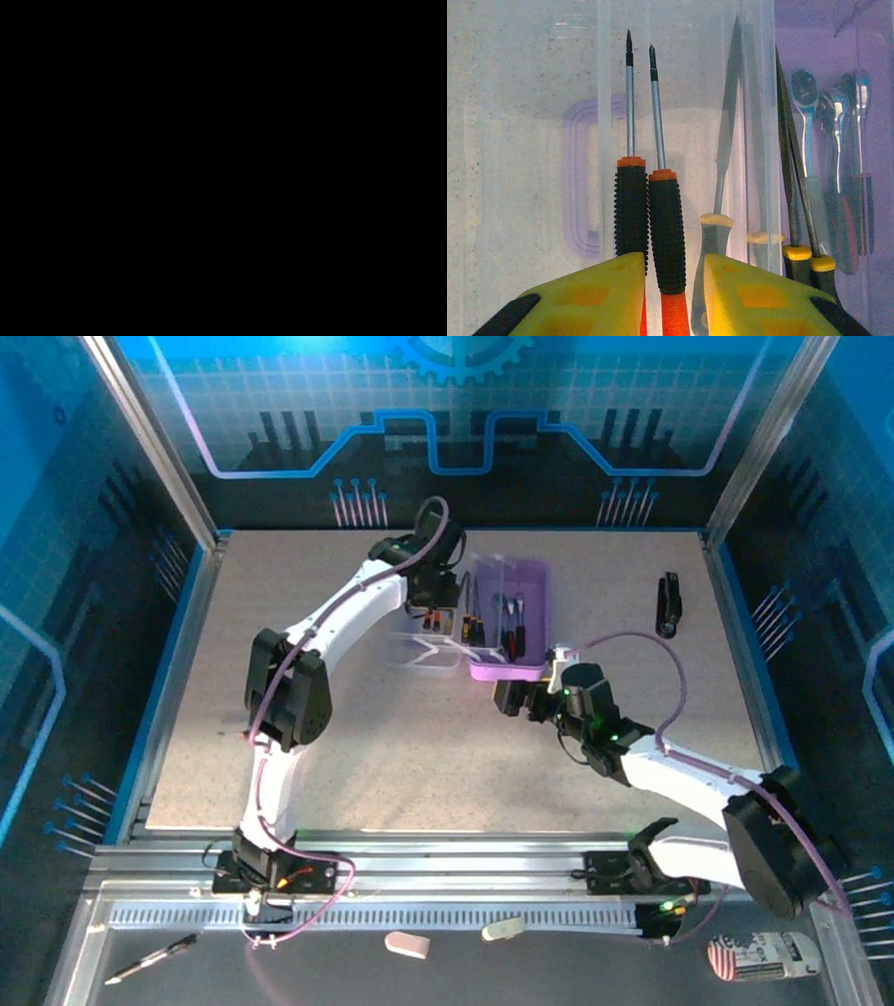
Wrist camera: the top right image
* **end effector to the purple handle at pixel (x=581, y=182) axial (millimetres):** 118
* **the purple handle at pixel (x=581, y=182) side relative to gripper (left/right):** left
